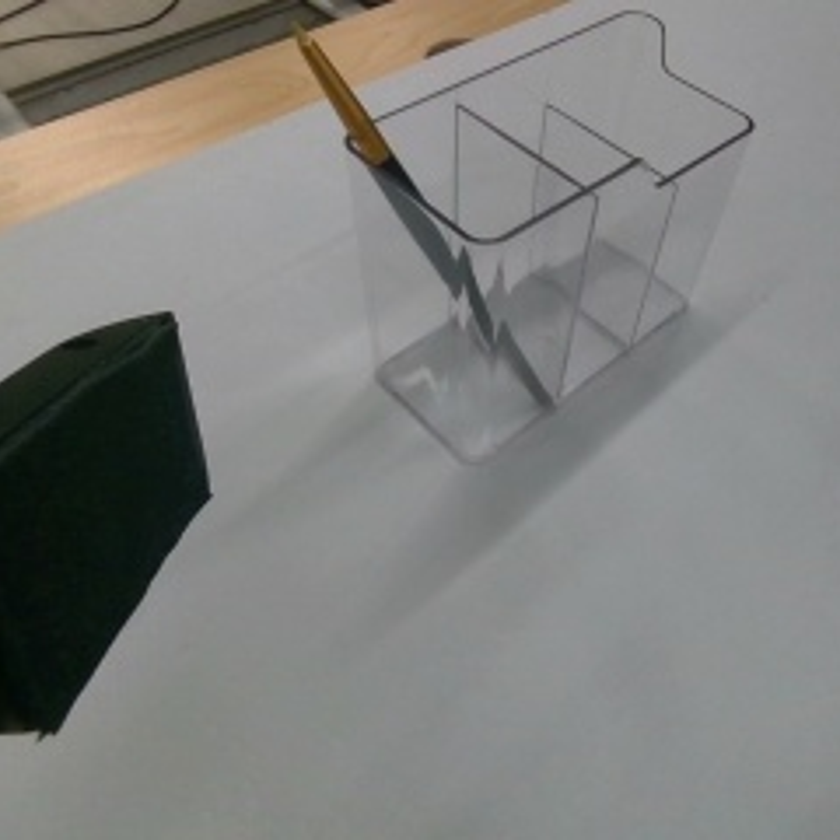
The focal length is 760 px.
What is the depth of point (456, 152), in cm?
24.3
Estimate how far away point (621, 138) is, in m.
0.29
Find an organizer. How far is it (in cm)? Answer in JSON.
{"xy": [533, 239], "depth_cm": 19.7}
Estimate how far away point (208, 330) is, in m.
0.30
